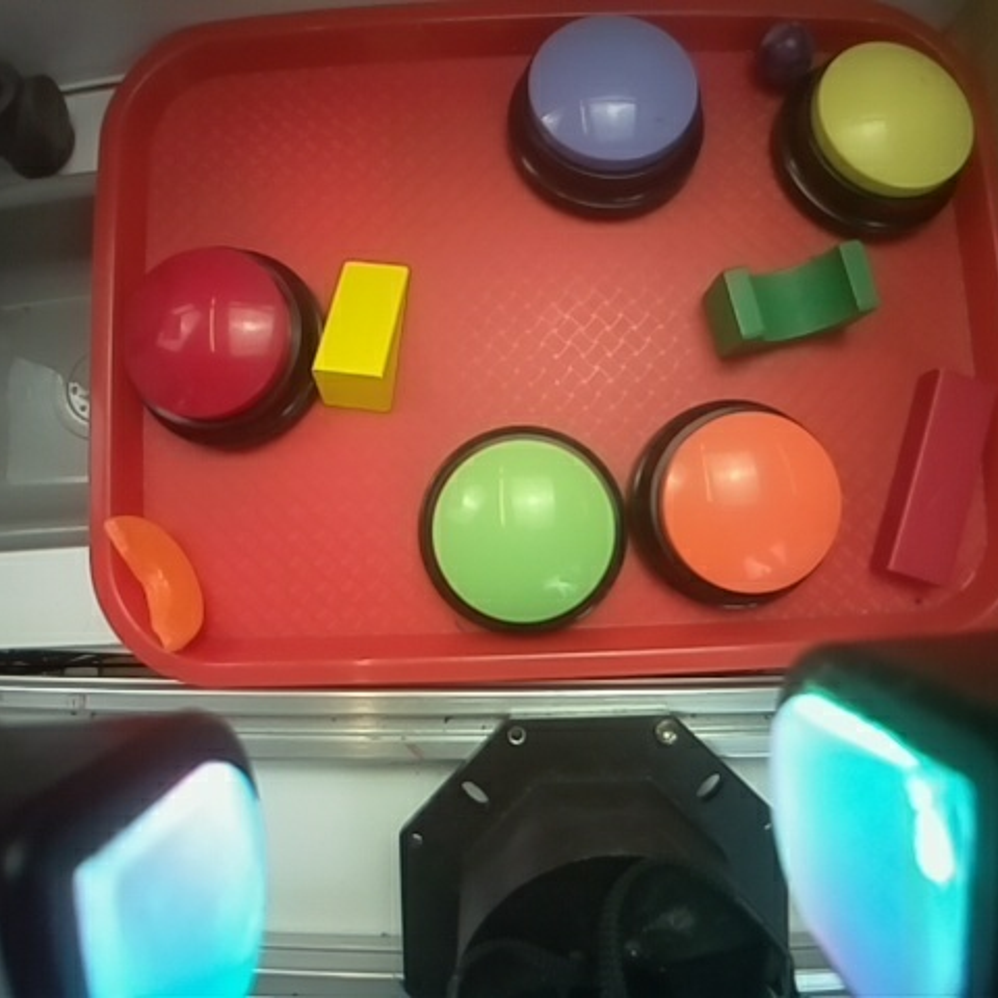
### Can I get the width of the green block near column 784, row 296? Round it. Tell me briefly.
The green block near column 784, row 296 has a width of 1 inch.

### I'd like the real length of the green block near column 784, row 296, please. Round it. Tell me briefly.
Taking its longest dimension, the green block near column 784, row 296 measures about 3 inches.

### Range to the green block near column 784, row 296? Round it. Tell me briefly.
The z-distance from the camera to the green block near column 784, row 296 is 11 inches.

